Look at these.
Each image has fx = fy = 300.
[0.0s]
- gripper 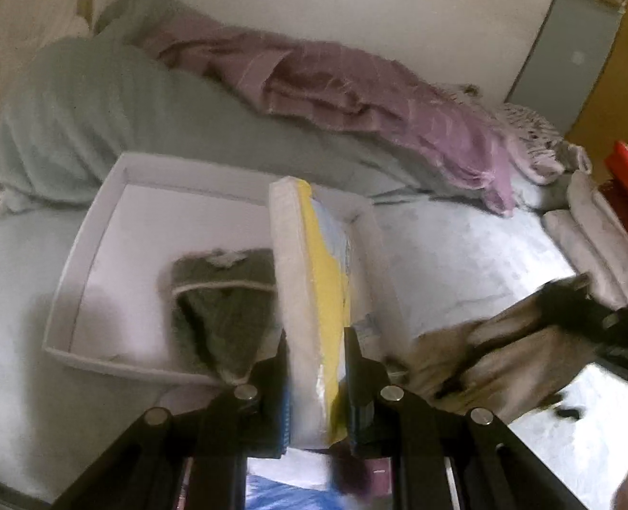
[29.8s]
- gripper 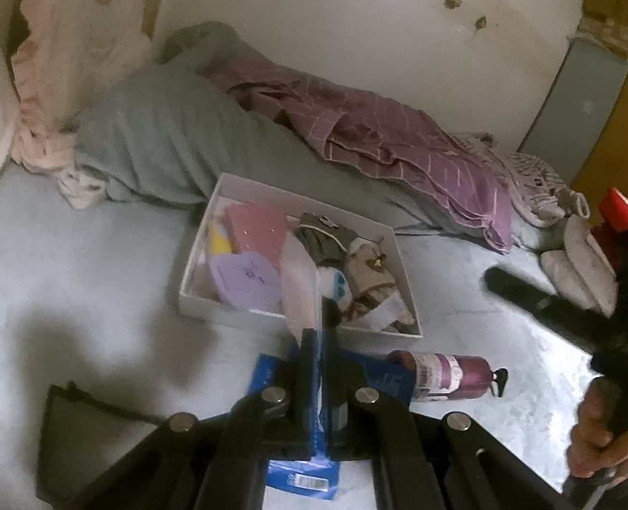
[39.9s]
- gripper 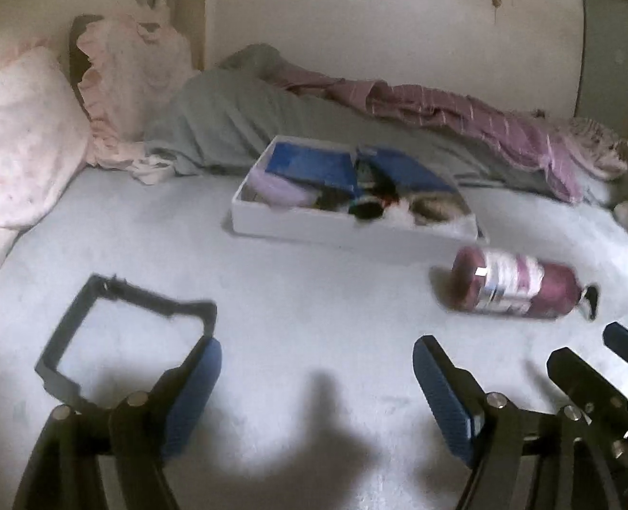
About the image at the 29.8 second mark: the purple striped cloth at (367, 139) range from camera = 18.5 inches
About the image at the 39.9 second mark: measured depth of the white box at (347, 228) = 10.7 inches
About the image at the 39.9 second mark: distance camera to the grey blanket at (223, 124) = 15.7 inches
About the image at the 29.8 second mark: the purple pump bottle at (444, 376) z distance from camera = 10.3 inches
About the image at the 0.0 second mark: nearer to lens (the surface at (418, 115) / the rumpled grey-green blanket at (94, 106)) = the rumpled grey-green blanket at (94, 106)
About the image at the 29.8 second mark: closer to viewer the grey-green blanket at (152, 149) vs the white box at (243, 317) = the white box
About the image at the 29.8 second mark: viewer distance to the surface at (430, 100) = 44.1 inches
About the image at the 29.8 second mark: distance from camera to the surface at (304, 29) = 34.2 inches
